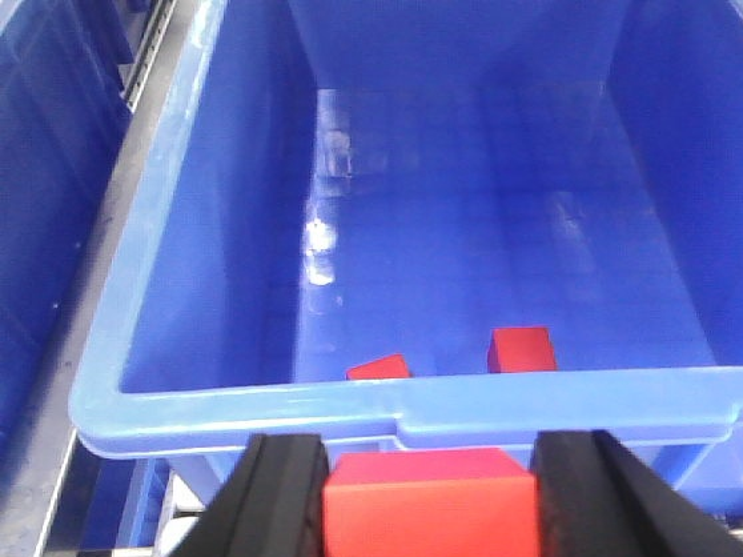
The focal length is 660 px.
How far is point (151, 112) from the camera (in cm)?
59.2
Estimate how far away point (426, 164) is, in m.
0.58
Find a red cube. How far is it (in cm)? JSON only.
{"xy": [433, 529], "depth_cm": 9.6}
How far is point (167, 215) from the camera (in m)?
0.30
